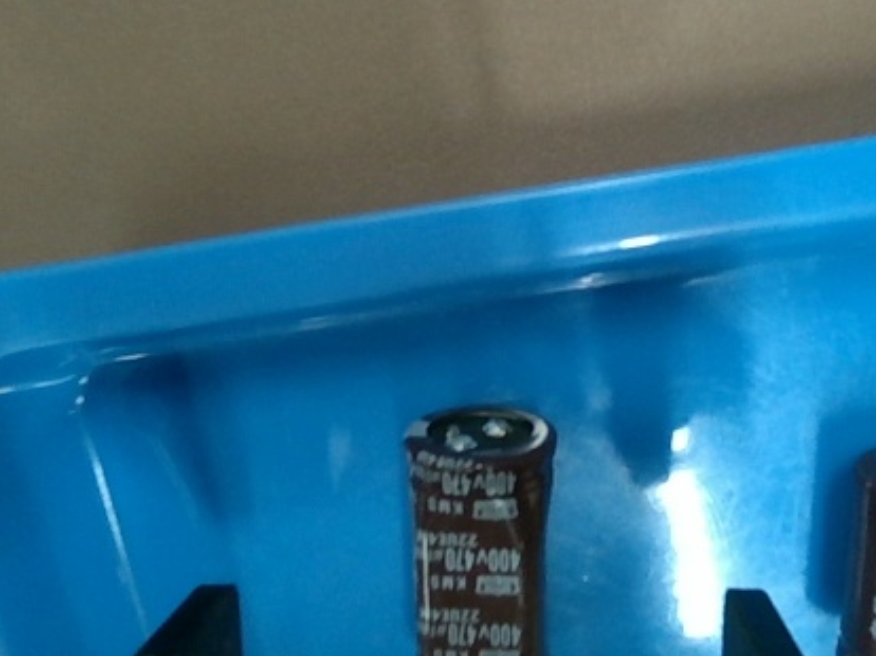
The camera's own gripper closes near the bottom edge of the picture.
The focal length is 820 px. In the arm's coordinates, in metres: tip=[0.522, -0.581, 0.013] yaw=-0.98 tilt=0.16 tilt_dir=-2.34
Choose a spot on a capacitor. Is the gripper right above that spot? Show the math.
Capacitor: at (479, 572)
Spot straight below the gripper: (482, 632)
Offset right in the picture ≈ 0.001 m
Offset up in the picture ≈ 0.019 m
Picture right, in the arm's axes = (cos(yaw), sin(yaw)) = (cos(-0.98), sin(-0.98)) = (0.557, -0.830)
Picture up, in the arm's axes = (-sin(yaw), cos(yaw)) = (0.830, 0.557)
Move = offset right * picture right + offset up * picture up = 0.001 * (0.557, -0.830) + 0.019 * (0.830, 0.557) = (0.016, 0.010) m
Goal = tip + move = (0.522, -0.581) + (0.016, 0.010) = (0.538, -0.571) m
Distance to move = sqrt(0.016^2 + 0.010^2) = 0.019 m
Lined up (within 0.02 m)? 0.019 < 0.02, so yes
